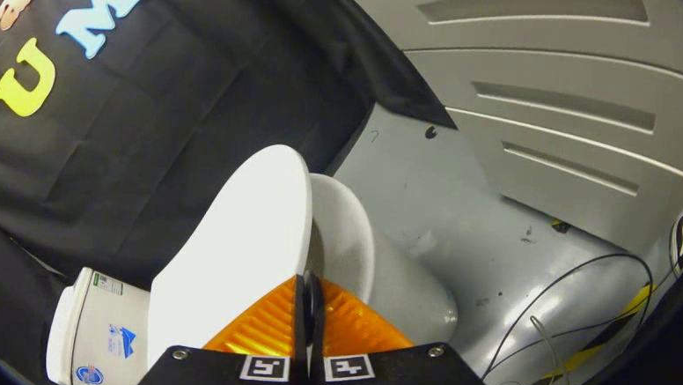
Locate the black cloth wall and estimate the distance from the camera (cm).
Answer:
[165,121], 86.7 cm

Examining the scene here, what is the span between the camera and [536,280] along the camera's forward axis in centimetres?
44.8

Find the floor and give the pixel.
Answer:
[447,201]

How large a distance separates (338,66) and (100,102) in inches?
37.49

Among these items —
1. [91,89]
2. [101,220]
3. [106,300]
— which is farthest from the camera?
[101,220]

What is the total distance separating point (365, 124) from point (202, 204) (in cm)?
75.5

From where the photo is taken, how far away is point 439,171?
77.8 centimetres

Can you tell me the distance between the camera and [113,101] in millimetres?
748

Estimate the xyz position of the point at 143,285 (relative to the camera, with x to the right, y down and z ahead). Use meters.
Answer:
(-0.843, 0.507, 0.994)

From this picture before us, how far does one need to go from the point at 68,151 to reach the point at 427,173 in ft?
4.167

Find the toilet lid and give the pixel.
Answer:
(236, 254)

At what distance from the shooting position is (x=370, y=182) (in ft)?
3.063

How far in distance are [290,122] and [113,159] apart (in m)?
0.721

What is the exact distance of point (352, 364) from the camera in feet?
0.230

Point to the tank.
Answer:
(99, 332)

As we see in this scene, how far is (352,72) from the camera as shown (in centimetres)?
108.1

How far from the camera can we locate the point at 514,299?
0.458 m

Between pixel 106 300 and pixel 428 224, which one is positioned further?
pixel 428 224

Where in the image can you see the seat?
[345, 240]

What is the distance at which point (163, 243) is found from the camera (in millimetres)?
1004

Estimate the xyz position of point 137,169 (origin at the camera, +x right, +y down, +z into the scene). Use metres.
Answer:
(-0.751, -0.076, 0.877)

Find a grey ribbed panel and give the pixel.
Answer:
[561, 87]

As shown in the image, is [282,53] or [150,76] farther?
[282,53]
